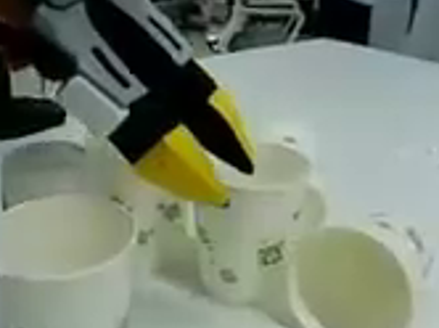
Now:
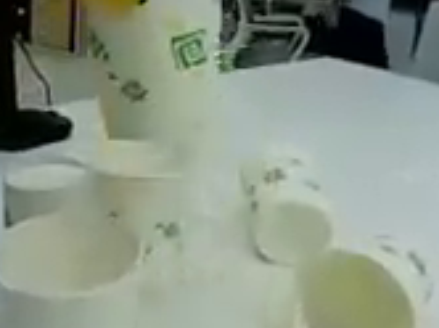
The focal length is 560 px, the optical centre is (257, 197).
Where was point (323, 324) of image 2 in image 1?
[320, 301]
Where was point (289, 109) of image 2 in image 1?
[284, 91]
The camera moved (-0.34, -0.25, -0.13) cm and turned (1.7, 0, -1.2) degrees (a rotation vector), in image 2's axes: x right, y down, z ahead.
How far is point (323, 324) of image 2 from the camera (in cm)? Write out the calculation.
Same point in image 1: (320, 301)
Lens distortion: small
With the camera's turn undone = (320, 301) rotated by (-1.7, 0, 1.2) degrees = (318, 320)
Shift in x = 318 - 323 = -5 px, too small to triangulate
Estimated depth: about 30.9 cm
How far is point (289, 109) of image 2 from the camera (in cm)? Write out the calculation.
Same point in image 1: (284, 91)
Lens distortion: small
With the camera's turn undone = (284, 91) rotated by (-1.7, 0, 1.2) degrees = (286, 109)
Shift in x = 286 - 289 = -3 px, too small to triangulate
Estimated depth: about 83.6 cm
